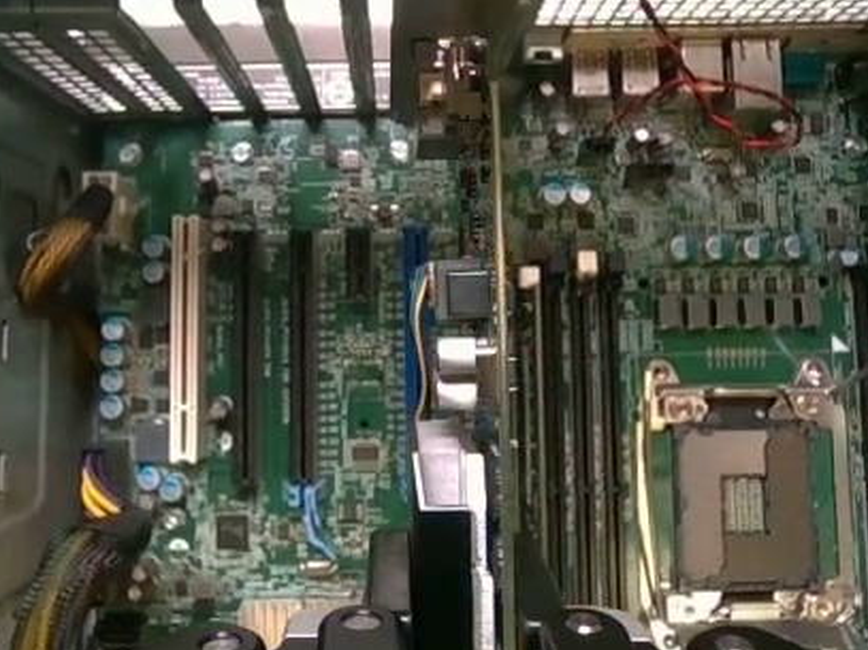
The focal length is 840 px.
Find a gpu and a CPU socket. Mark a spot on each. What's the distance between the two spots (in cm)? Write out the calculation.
Gpu: pixel (448, 565), depth ≈ 11.4 cm
CPU socket: pixel (747, 501), depth ≈ 29.8 cm
Offset in the image plane ≈ 12.9 cm
Depth offset = 29.8 - 11.4 = 18.4 cm
Total distance = √(offset in the image plane² + depth offset²) = √(12.9² + 18.4²) = 22.5 cm
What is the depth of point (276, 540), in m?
0.30
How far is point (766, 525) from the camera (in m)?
0.30
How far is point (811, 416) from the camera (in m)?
0.30
